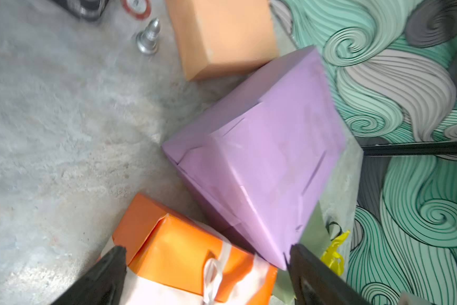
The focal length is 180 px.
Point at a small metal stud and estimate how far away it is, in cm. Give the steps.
Pixel: (148, 40)
Endpoints: (145, 54), (149, 22)
Apparent span = sqrt((149 - 145)^2 + (54 - 22)^2) = 32 px
Real span ≈ 4.0 cm
Depth = focal length * real span / apparent span = 180 * 4.0 / 32 = 22.5 cm
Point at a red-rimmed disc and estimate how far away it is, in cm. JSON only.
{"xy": [135, 1], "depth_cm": 24.6}
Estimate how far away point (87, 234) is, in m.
0.20
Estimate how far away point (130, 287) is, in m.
0.13
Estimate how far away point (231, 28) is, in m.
0.26
